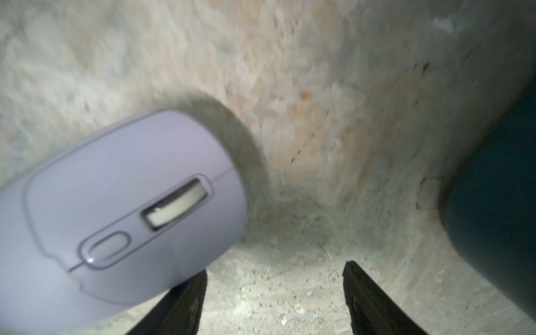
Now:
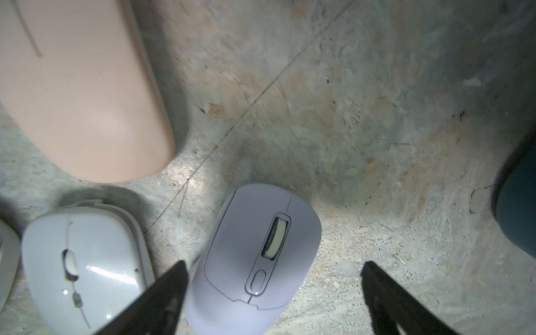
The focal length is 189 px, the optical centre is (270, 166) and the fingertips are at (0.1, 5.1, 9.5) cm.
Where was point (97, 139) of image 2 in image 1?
out of view
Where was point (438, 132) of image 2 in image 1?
[395, 83]
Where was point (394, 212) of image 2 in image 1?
[327, 182]
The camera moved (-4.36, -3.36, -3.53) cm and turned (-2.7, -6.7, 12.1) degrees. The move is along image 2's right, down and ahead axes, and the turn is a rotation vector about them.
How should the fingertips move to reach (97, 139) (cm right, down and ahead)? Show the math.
Match in image 1: out of view, so can't triangulate
Estimated depth ≈ 8.1 cm
Right of the camera = (x − centre x) × depth / focal length = (97 − 270) × 8.1 / 189 = -7.4 cm
Down from the camera = (y − centre y) × depth / focal length = (139 − 166) × 8.1 / 189 = -1.2 cm
From the fingertips = (right, down, depth) − fingertips = (-7.4, -1.2, 8.1) − (0.1, 5.1, 9.5) = (-7.5, -6.3, -1.4) cm
Between the fingers? no
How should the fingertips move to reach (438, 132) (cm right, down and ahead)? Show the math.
Match in image 1: (395, 83)
Lens distortion: small
Corrected for the turn = (395, 83) rotated by (2.7, 6.7, -12.1) degrees = (409, 34)
Disparity in y = 34 − 132 = -98 px
Pixels from centre = 34 − 166 = -132 px
Depth = (focal length × move down − pixels from centre × move ahead) / disparity = (189 × (-3.36) − (-132) × (-3.53)) / (-98) = (-635.04 − 465.96) / (-98) = -1101 / (-98) = 11.2 cm
Right of the camera = (x − centre x) × depth / focal length = (438 − 270) × 11.2 / 189 = 10.0 cm
Down from the camera = (y − centre y) × depth / focal length = (132 − 166) × 11.2 / 189 = -2.0 cm
From the fingertips = (right, down, depth) − fingertips = (10.0, -2.0, 11.2) − (0.1, 5.1, 9.5) = (9.9, -7.1, 1.7) cm
Between the fingers? no
